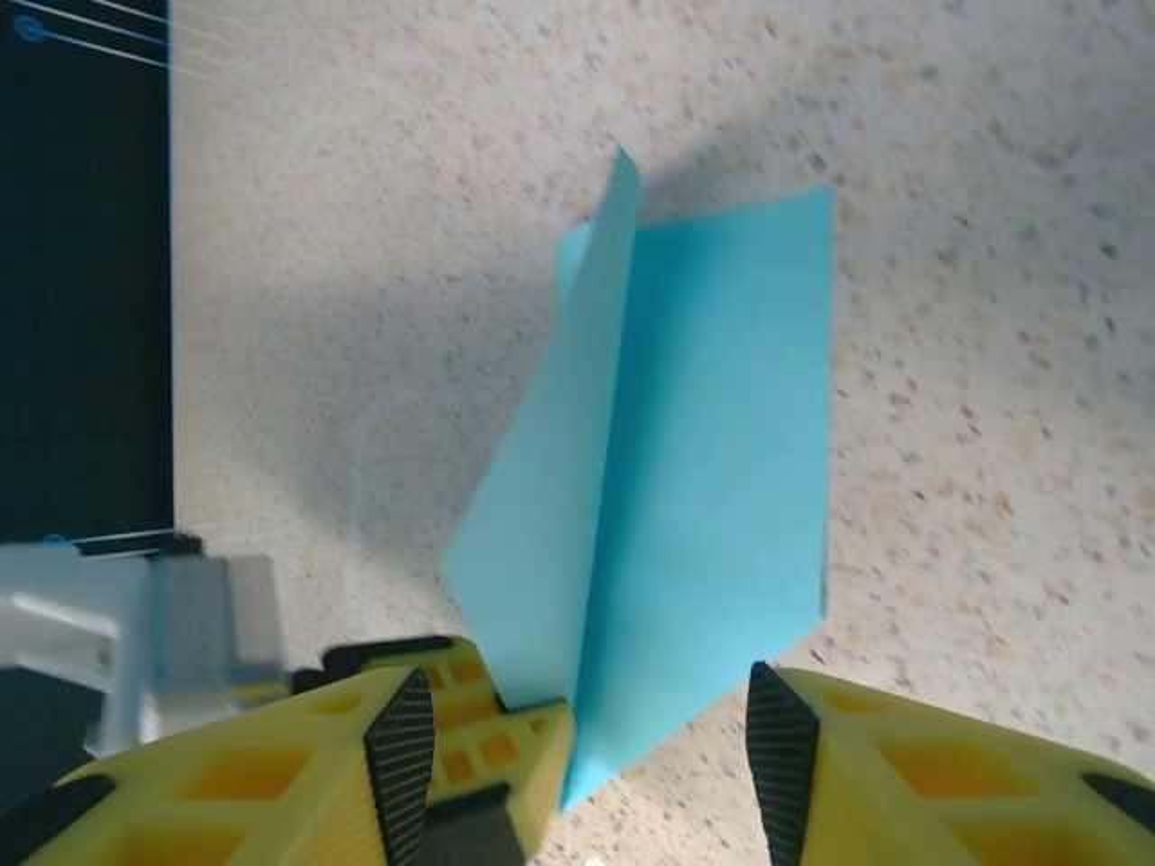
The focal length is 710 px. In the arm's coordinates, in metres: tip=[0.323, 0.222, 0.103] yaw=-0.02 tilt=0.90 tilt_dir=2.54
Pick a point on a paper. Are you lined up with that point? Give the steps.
Paper: pixel (643, 614)
Going straight down, the gripper lands at: (900, 586)
Error right in the picture ≈ -0.078 m
Error up in the picture ≈ -0.020 m
Picture right, in the arm's axes = (cos(yaw), sin(yaw)) = (cos(-0.02), sin(-0.02)) = (1.000, -0.020)
Picture up, in the arm's axes = (-sin(yaw), cos(yaw)) = (0.020, 1.000)
Move = error right * picture right + error up * picture up = -0.078 * (1.000, -0.020) + (-0.020) * (0.020, 1.000) = (-0.078, -0.018) m
Target = tip + move = (0.323, 0.222) + (-0.078, -0.018) = (0.245, 0.204) m
Distance to move = sqrt((-0.078)^2 + (-0.018)^2) = 0.080 m
Lined up (within 0.02 m)? 0.080 >= 0.02, so no
